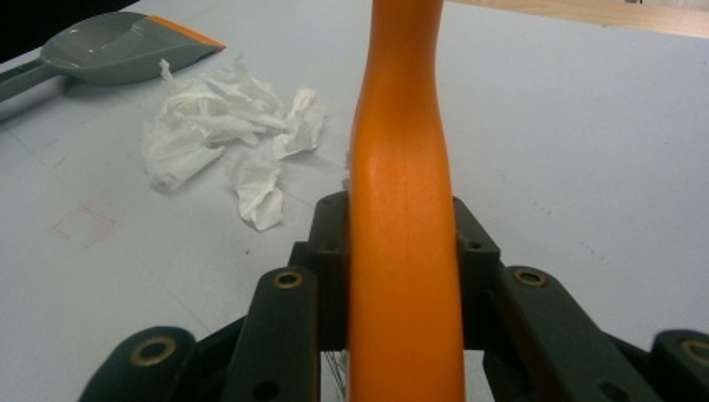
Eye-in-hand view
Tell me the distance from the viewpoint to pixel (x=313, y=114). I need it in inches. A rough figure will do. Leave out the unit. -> 11
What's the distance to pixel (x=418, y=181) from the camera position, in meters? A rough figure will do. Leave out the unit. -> 0.08
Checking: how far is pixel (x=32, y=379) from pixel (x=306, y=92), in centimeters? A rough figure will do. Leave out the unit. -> 25
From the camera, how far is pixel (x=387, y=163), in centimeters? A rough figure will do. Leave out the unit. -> 8
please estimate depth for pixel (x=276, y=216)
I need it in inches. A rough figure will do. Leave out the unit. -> 9
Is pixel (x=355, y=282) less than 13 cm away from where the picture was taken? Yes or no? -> yes
